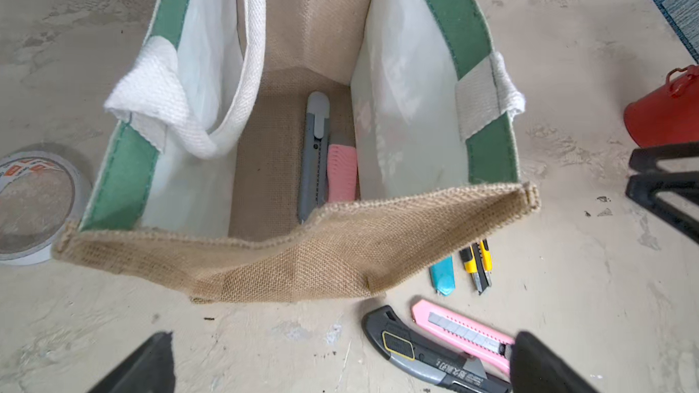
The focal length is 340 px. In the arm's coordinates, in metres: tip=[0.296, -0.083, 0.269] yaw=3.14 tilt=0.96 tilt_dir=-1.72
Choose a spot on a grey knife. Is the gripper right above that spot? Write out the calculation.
Grey knife: at (315, 151)
Spot straight below the gripper: (289, 344)
Offset right in the image ≈ 0.015 m
Offset up in the image ≈ 0.178 m
Image right, in the arm's axes = (cos(yaw), sin(yaw)) = (cos(3.14), sin(3.14)) = (-1.000, 0.002)
Image up, in the arm's axes = (-sin(yaw), cos(yaw)) = (-0.002, -1.000)
Move = offset right · image right + offset up · image up = 0.015 · (-1.000, 0.002) + 0.178 · (-0.002, -1.000) = (-0.015, -0.178) m
Target = tip + move = (0.296, -0.083) + (-0.015, -0.178) = (0.281, -0.261) m
Distance to move = √((-0.015)² + (-0.178)²) = 0.179 m
Lined up (within 0.02 m)? 0.179 ≥ 0.02, so no
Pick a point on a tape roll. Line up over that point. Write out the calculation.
Tape roll: at (19, 207)
Spot straight below the gripper: (289, 344)
Offset right in the image ≈ -0.253 m
Offset up in the image ≈ 0.106 m
Image right, in the arm's axes = (cos(yaw), sin(yaw)) = (cos(3.14), sin(3.14)) = (-1.000, 0.002)
Image up, in the arm's axes = (-sin(yaw), cos(yaw)) = (-0.002, -1.000)
Move = offset right · image right + offset up · image up = -0.253 · (-1.000, 0.002) + 0.106 · (-0.002, -1.000) = (0.253, -0.107) m
Target = tip + move = (0.296, -0.083) + (0.253, -0.107) = (0.549, -0.190) m
Distance to move = √(0.253² + (-0.107)²) = 0.275 m
Lined up before the move (within 0.02 m)? 0.275 ≥ 0.02, so no
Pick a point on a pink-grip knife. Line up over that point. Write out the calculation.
Pink-grip knife: at (342, 173)
Spot straight below the gripper: (289, 344)
Offset right in the image ≈ 0.046 m
Offset up in the image ≈ 0.155 m
Image right, in the arm's axes = (cos(yaw), sin(yaw)) = (cos(3.14), sin(3.14)) = (-1.000, 0.002)
Image up, in the arm's axes = (-sin(yaw), cos(yaw)) = (-0.002, -1.000)
Move = offset right · image right + offset up · image up = 0.046 · (-1.000, 0.002) + 0.155 · (-0.002, -1.000) = (-0.046, -0.155) m
Target = tip + move = (0.296, -0.083) + (-0.046, -0.155) = (0.250, -0.238) m
Distance to move = √((-0.046)² + (-0.155)²) = 0.162 m
Lined up before the move (within 0.02 m)? 0.162 ≥ 0.02, so no
